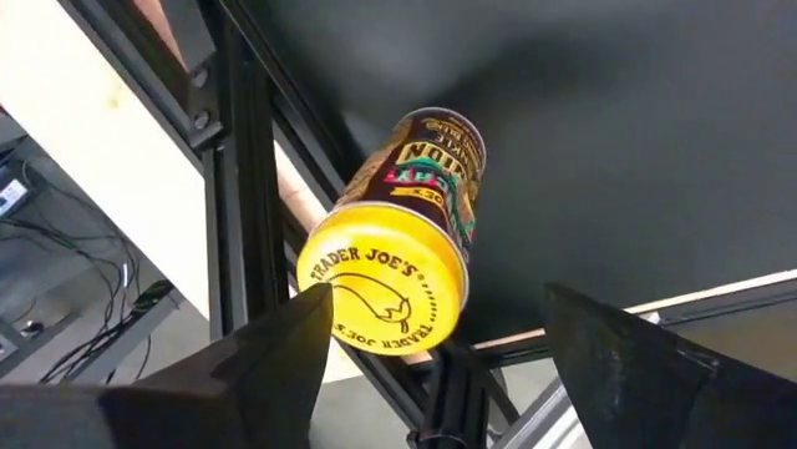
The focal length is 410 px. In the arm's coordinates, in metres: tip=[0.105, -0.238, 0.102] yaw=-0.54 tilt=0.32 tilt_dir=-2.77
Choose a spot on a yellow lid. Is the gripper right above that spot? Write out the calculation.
Yellow lid: pixel (377, 251)
Where the gripper would land: (439, 298)
Offset right in the image ≈ -0.016 m
Offset up in the image ≈ 0.014 m
Image right, in the arm's axes = (cos(yaw), sin(yaw)) = (cos(-0.54), sin(-0.54)) = (0.858, -0.514)
Image up, in the arm's axes = (-sin(yaw), cos(yaw)) = (0.514, 0.858)
Move = offset right × image right + offset up × image up = -0.016 × (0.858, -0.514) + 0.014 × (0.514, 0.858) = (-0.007, 0.020) m
Target = tip + move = (0.105, -0.238) + (-0.007, 0.020) = (0.098, -0.218) m
Distance to move = √((-0.007)² + 0.020²) = 0.021 m
Lined up (within 0.02 m)? 0.021 ≥ 0.02, so no
